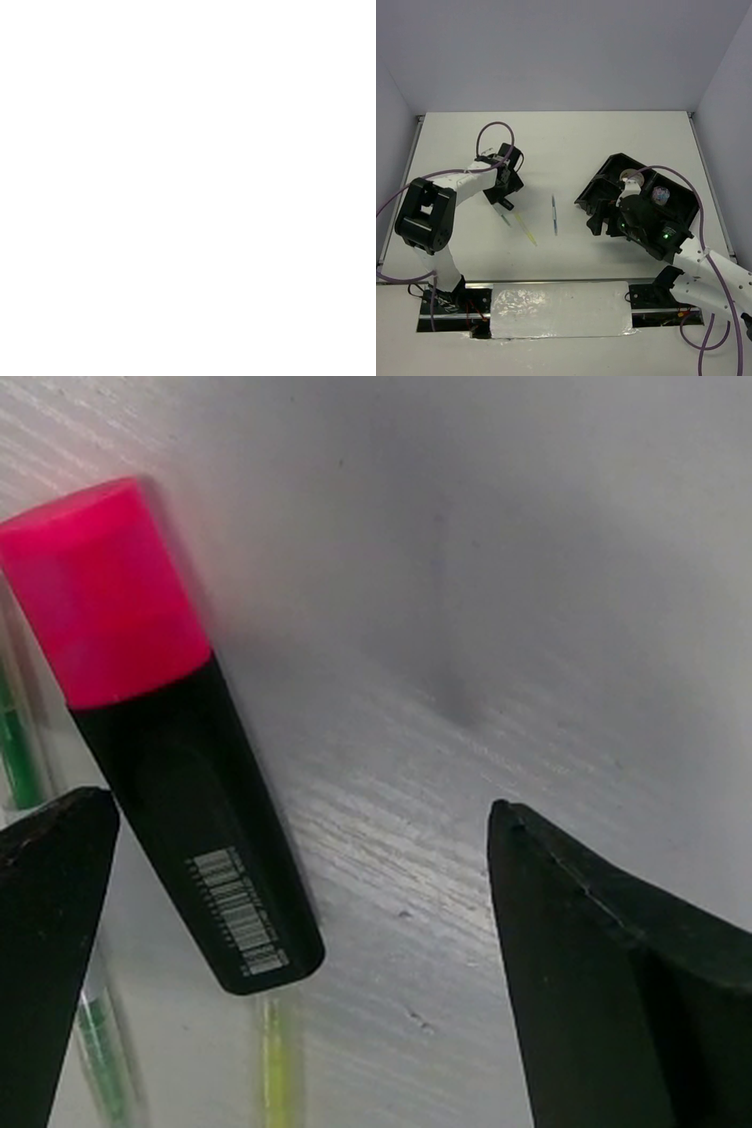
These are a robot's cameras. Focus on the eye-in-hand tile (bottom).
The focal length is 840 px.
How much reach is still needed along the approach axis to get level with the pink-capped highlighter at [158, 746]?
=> 0.7 centimetres.
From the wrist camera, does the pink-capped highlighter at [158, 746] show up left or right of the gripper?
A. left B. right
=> A. left
